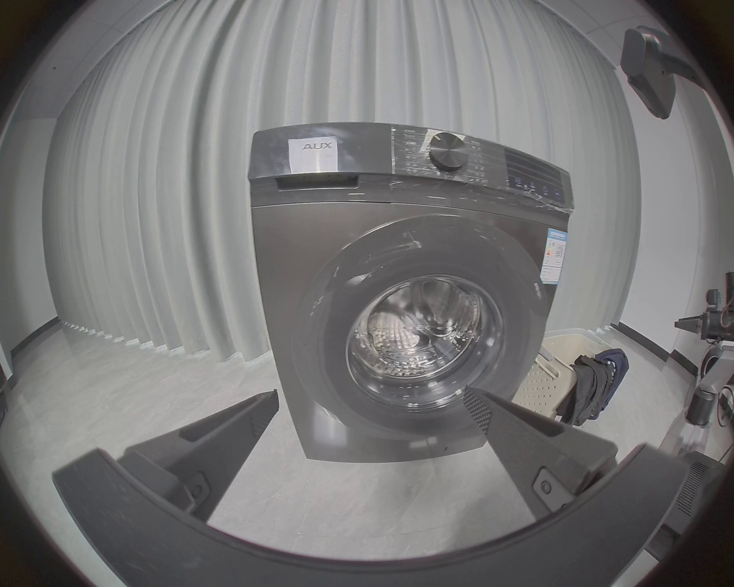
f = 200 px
Camera distance of pixel x=287, y=388?
38.1 centimetres
What is the depth value of pixel x=218, y=209?
69.7 centimetres
Who's closer to the camera, pixel x=510, y=321 or pixel x=422, y=387?
pixel x=510, y=321
Tell me the distance between the camera and pixel x=331, y=373.
33.5 centimetres
I'd like to know the distance between pixel x=287, y=388 and pixel x=522, y=335.
48.3 centimetres
Find the distance between pixel x=522, y=335 and the camera.
31.0 centimetres
Depth reading at pixel x=327, y=437?
43.8 centimetres
